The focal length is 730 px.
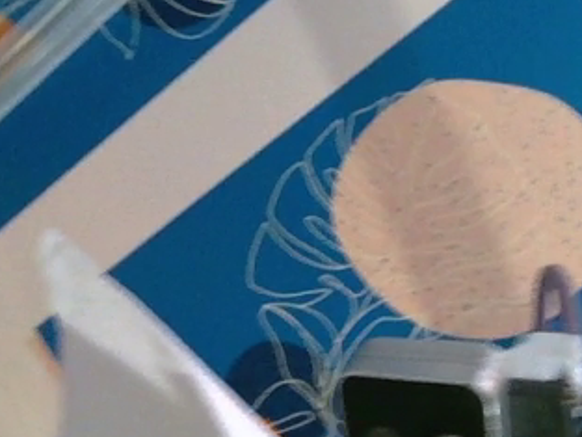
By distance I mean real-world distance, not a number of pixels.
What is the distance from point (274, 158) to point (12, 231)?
11.76 inches

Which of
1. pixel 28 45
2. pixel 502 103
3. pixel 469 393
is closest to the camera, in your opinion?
pixel 469 393

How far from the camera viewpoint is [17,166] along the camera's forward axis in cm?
77.5

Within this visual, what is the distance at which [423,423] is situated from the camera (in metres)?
0.187

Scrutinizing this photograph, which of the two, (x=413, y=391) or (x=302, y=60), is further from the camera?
(x=302, y=60)

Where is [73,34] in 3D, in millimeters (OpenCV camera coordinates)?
(-225, -190, 758)

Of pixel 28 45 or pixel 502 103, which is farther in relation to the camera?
pixel 28 45

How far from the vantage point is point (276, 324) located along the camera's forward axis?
71.0 cm

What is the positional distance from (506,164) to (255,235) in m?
0.239

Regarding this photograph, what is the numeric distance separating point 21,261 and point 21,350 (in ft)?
0.319

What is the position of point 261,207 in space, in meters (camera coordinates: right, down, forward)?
(-0.030, -0.010, 0.719)

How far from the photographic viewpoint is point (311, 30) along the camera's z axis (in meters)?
0.718

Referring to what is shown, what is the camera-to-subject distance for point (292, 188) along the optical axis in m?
0.715

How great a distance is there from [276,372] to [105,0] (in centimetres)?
41.3

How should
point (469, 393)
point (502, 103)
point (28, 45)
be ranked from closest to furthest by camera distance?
point (469, 393), point (502, 103), point (28, 45)

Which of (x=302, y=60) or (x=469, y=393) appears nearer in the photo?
(x=469, y=393)

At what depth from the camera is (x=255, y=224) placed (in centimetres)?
72.0

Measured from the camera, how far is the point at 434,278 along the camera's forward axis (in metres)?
0.685

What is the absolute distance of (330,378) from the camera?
697 mm

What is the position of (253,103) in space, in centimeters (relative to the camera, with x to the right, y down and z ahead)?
(-3.7, -11.1, 72.6)

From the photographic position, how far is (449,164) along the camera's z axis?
0.688m

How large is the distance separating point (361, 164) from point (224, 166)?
0.134 meters

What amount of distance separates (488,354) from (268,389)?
1.767 feet
